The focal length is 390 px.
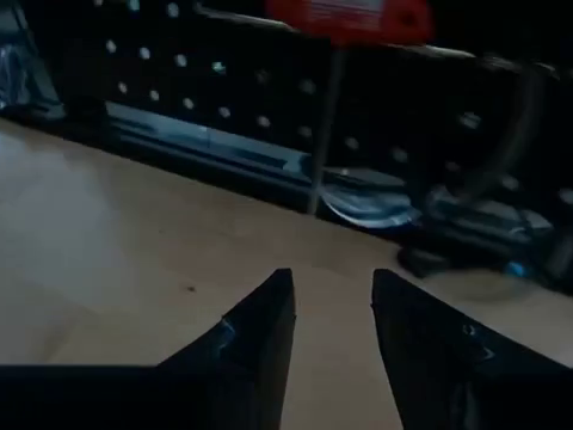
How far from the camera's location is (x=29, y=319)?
0.23 metres

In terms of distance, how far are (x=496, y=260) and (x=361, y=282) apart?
85mm

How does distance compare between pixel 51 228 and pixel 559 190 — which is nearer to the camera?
pixel 559 190

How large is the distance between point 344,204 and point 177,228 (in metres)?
0.12

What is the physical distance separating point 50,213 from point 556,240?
349mm

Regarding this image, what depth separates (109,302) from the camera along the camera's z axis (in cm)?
23.6

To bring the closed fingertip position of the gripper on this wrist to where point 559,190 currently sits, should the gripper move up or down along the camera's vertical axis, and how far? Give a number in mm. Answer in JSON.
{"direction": "up", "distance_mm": 33}

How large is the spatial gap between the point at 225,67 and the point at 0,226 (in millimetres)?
203

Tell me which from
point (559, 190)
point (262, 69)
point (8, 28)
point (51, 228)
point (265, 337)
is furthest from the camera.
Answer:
point (8, 28)

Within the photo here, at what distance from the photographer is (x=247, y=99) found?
0.885 feet

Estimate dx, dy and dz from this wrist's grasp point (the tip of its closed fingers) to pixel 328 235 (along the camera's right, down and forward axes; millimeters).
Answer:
(17, -4, 164)

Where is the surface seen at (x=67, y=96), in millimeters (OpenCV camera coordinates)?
(-202, -110, 360)

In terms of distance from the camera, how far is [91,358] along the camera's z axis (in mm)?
210

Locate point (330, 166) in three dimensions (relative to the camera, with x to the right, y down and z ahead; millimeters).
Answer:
(31, -34, 272)

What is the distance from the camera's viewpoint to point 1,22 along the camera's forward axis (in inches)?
13.94

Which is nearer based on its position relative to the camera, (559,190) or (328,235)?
(559,190)

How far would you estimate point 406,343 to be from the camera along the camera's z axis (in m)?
0.08

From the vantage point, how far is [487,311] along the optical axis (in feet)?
0.73

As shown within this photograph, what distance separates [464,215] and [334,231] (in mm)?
86

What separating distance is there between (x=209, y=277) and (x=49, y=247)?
119 mm

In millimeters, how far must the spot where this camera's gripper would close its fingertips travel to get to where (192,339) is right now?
137

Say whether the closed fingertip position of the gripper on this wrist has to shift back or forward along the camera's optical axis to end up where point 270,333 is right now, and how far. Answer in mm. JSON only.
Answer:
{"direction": "back", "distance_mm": 39}

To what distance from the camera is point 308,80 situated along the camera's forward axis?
239 mm

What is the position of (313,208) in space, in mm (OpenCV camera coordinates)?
(20, -5, 285)

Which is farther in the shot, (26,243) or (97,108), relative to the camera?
(97,108)

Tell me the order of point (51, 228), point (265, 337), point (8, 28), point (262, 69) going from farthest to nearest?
point (8, 28) > point (51, 228) > point (262, 69) > point (265, 337)

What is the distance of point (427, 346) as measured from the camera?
0.07 m
